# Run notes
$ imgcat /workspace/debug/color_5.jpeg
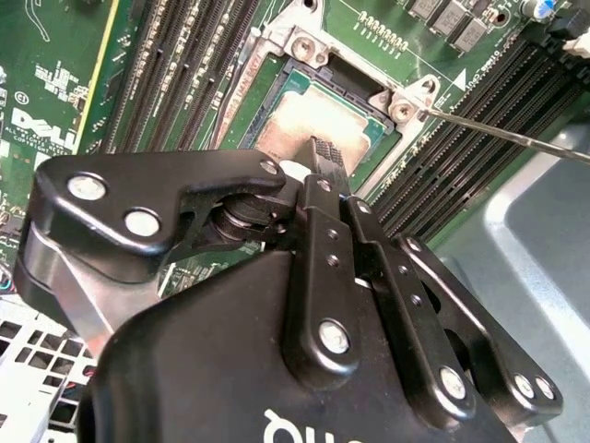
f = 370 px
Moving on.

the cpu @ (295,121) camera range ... 14.7 cm
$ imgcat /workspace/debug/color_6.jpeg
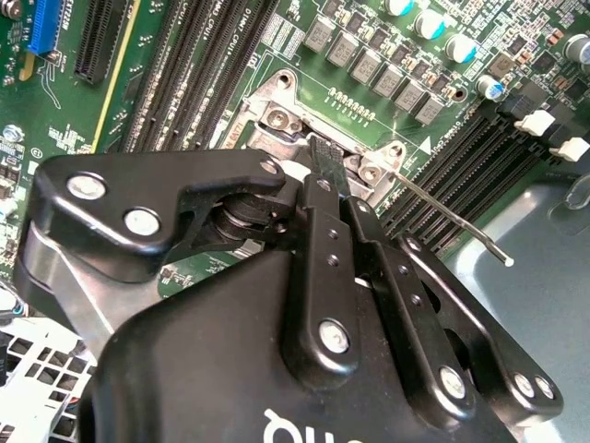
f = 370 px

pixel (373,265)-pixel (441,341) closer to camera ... pixel (441,341)
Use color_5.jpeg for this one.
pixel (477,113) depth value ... 15.2 cm
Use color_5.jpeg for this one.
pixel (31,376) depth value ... 22.2 cm
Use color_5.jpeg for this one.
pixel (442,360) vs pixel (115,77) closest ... pixel (442,360)
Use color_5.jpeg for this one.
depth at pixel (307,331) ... 6.5 cm
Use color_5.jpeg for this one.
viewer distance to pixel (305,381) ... 6.3 cm
